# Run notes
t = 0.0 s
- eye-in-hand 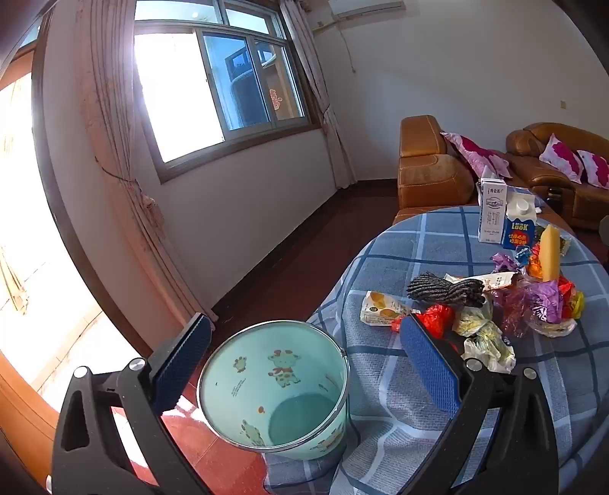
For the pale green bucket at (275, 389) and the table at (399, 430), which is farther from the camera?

the pale green bucket

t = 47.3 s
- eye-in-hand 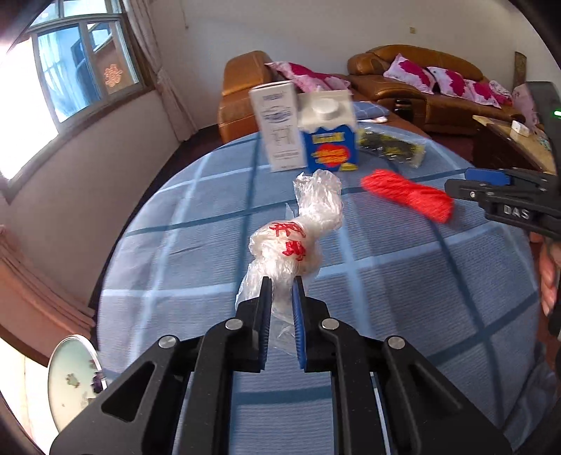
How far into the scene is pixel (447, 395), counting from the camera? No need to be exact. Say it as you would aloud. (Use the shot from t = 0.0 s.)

six centimetres

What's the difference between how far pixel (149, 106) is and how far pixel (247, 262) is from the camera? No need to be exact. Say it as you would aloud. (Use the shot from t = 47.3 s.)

one hundred thirty-three centimetres

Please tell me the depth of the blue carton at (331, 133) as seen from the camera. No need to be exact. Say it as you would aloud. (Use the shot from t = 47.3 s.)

twenty-five centimetres

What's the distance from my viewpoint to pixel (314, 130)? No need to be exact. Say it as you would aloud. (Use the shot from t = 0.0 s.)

two hundred seventeen centimetres

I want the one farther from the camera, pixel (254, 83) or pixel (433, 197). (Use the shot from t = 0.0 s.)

pixel (254, 83)

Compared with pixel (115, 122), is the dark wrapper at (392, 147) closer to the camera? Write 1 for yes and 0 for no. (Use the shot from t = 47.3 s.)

1

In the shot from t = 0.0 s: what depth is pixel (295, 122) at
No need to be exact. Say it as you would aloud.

two hundred two centimetres

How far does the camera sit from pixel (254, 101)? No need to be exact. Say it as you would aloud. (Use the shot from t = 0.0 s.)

one hundred fifty-seven centimetres

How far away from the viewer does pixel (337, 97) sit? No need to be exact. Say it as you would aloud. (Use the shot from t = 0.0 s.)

two hundred twenty-five centimetres

